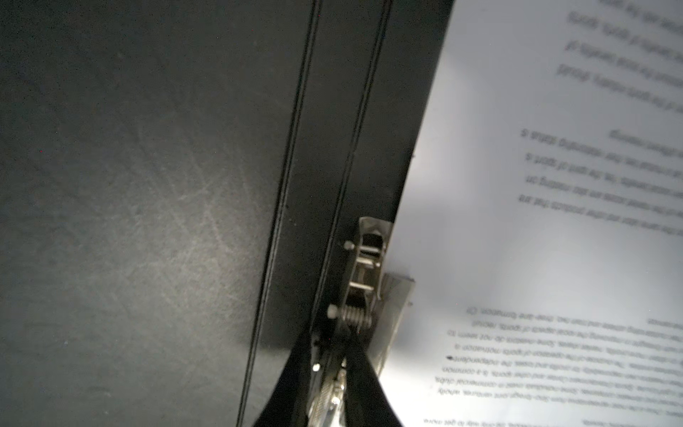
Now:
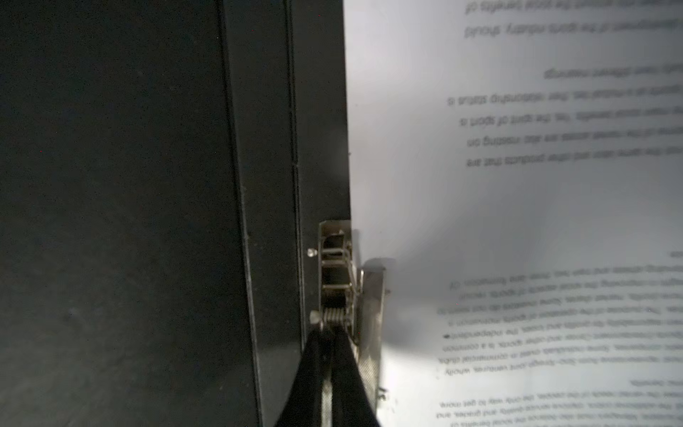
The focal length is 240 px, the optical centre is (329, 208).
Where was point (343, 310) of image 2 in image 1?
moved
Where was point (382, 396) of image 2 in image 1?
out of view
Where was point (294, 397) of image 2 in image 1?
on the gripper
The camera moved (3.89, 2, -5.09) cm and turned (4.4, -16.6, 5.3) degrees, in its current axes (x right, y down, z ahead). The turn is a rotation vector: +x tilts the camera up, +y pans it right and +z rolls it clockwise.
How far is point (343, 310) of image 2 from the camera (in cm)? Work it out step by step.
Match in image 1: it moved, so can't triangulate
Depth ≈ 9.8 cm
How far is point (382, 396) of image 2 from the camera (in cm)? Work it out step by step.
Match in image 1: out of view, so can't triangulate
Depth ≈ 11.2 cm
